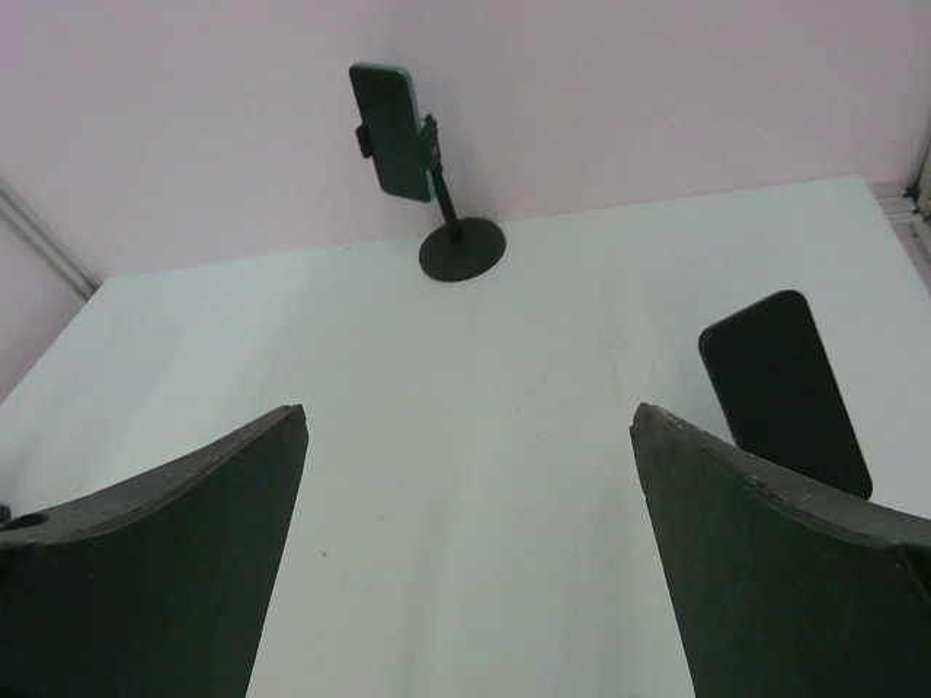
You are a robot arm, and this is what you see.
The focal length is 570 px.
Tell me the sideways distance I'd have to cover to line up with the dark phone-shaped slab. A rough figure will do. Tell me briefly.
Maybe 7 inches to the right.

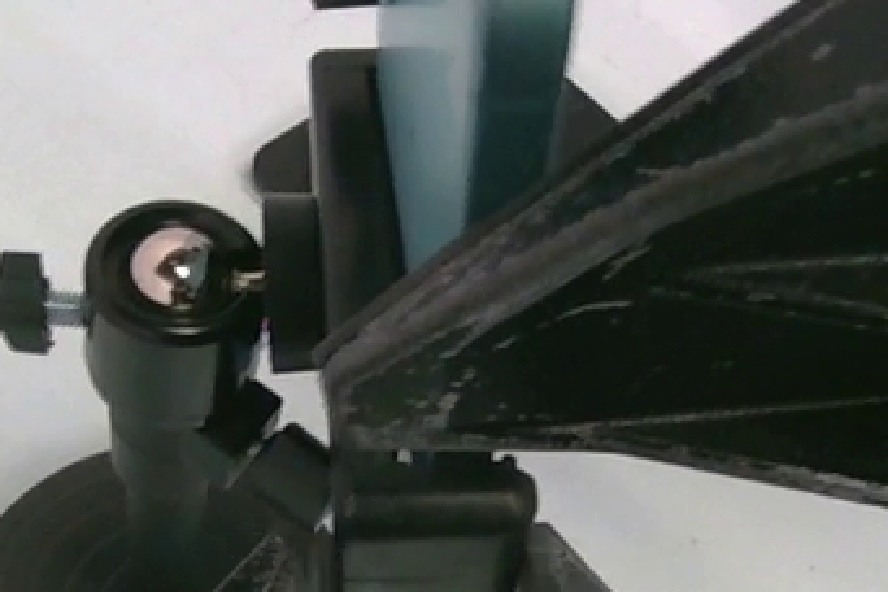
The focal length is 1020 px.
Tell me the sideways distance I'd have to cover to line up with the phone stand at (x=141, y=458). A rough figure will do. Tell me briefly.
Maybe 2 inches to the left.

